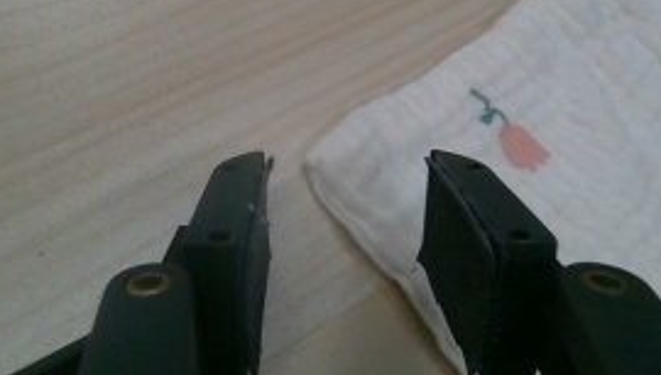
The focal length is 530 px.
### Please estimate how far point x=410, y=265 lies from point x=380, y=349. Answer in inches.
0.7 in

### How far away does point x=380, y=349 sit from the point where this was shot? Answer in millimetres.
113 mm

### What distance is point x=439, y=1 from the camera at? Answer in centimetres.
16.9 cm

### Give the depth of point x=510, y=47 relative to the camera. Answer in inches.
6.6 in

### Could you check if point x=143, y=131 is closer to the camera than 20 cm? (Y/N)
Y

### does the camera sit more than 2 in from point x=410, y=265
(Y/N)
Y

